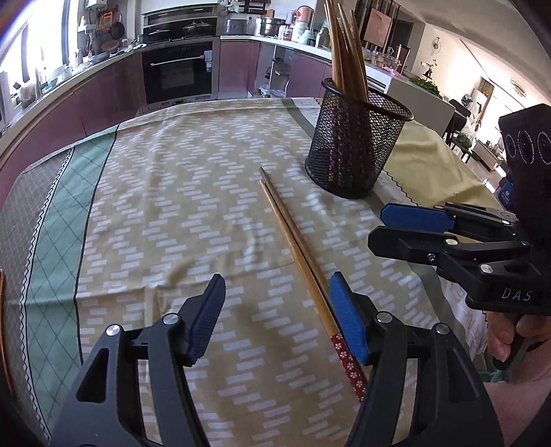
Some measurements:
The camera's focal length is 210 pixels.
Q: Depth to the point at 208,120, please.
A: 259 mm
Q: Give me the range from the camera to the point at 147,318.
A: 104 mm
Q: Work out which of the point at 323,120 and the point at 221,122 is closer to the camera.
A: the point at 323,120
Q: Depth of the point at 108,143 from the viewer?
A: 209 mm
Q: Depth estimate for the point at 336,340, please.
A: 112 mm
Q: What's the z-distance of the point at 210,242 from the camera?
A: 147 mm
